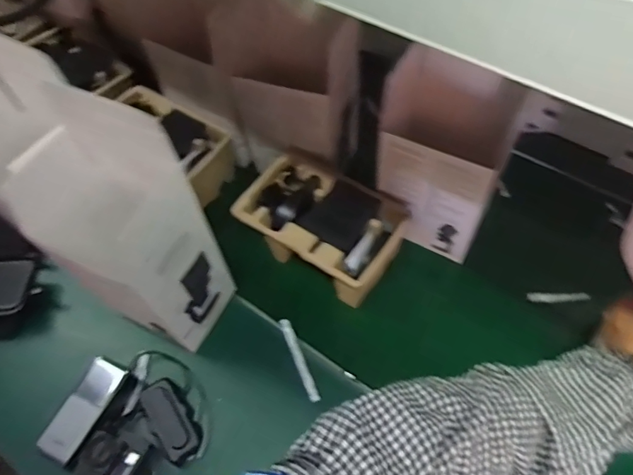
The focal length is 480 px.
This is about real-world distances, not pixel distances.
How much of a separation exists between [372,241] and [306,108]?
21.5 centimetres

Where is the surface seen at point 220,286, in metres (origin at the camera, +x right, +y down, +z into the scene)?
(-0.140, 0.070, 0.701)

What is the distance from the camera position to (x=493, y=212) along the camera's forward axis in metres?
0.834

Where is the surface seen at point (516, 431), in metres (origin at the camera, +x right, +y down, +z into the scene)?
(0.134, 0.130, 0.322)

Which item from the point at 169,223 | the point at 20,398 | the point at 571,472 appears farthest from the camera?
the point at 20,398

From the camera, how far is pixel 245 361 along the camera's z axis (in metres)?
0.694

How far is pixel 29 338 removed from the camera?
0.780 metres

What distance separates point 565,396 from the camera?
349mm

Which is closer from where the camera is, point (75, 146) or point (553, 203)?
point (75, 146)

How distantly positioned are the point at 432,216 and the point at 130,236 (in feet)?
1.356

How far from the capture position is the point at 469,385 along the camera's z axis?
0.347m

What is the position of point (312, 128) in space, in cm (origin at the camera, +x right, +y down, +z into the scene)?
(-0.6, -16.4, 71.8)

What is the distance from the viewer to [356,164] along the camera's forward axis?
89.3 cm

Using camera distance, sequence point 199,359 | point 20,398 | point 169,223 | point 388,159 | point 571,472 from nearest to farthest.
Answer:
point 571,472 < point 169,223 < point 388,159 < point 199,359 < point 20,398

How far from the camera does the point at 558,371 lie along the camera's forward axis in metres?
0.364

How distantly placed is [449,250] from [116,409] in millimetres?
534

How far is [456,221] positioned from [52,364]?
70.0 centimetres

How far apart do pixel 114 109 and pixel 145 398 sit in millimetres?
383

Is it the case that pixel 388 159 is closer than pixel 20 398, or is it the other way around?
pixel 388 159

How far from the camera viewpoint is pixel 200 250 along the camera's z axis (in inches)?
23.89

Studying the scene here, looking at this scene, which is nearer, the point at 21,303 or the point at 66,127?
the point at 66,127

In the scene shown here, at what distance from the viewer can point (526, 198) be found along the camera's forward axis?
81.9 cm

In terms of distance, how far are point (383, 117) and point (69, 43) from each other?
2.640 feet
